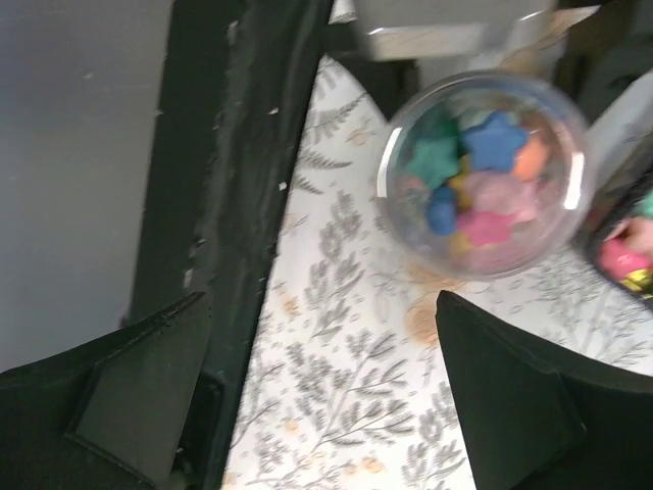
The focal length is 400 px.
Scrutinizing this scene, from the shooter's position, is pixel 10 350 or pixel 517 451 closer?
pixel 517 451

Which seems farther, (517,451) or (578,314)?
(578,314)

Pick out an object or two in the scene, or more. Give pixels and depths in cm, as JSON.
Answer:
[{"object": "jar", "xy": [480, 174], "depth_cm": 16.1}]

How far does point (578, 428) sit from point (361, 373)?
226 mm

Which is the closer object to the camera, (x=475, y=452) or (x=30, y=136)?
(x=475, y=452)

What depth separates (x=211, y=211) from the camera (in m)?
0.305

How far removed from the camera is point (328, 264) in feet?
0.913

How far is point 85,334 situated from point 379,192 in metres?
0.365

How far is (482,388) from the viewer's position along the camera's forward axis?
106 millimetres

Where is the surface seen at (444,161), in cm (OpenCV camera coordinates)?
(5.1, -3.8, 17.3)

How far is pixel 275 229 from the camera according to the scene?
29.1cm

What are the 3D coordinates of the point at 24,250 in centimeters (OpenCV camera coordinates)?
(-29.7, 0.1, 39.0)

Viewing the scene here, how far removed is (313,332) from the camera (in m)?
0.291

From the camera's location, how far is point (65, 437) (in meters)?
0.068

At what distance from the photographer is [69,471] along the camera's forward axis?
0.230 feet

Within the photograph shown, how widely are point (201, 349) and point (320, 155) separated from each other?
16.4 centimetres

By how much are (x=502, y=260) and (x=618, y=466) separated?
0.075 metres

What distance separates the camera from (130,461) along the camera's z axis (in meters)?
0.090
